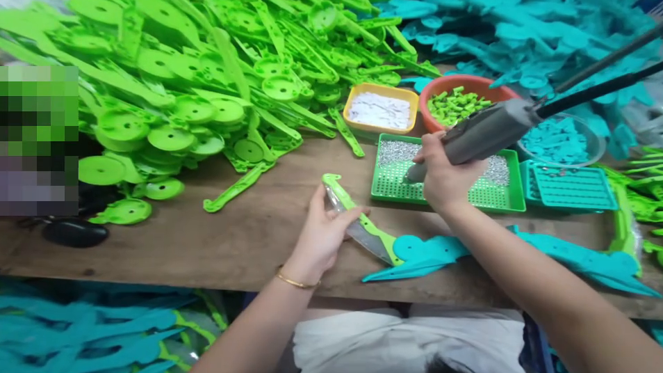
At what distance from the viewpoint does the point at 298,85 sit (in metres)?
0.307

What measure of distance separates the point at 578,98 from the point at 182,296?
3.054 feet

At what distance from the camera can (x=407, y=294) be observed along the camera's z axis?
28.0 cm

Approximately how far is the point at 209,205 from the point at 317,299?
1.108 ft

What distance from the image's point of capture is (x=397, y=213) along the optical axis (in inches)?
13.45

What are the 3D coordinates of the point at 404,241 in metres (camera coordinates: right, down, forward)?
(0.100, 0.100, 0.281)

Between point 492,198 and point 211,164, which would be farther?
point 211,164

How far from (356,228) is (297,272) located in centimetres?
10.4

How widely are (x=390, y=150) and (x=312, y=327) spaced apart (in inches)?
18.22

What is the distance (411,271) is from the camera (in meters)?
0.265

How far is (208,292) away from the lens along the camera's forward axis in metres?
0.696

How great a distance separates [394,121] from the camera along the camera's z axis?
14.84 inches

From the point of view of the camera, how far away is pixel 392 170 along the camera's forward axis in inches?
14.11

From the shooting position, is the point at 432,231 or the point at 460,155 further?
the point at 432,231

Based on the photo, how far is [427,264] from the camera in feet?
0.868

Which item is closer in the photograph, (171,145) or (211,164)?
(171,145)

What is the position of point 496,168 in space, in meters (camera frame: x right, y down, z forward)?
(0.288, -0.043, 0.336)

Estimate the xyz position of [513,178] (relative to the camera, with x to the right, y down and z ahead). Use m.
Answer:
(0.307, -0.020, 0.320)

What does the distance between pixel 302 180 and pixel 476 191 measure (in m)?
0.294

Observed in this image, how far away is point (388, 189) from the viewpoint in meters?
0.342

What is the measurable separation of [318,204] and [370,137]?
0.680 ft
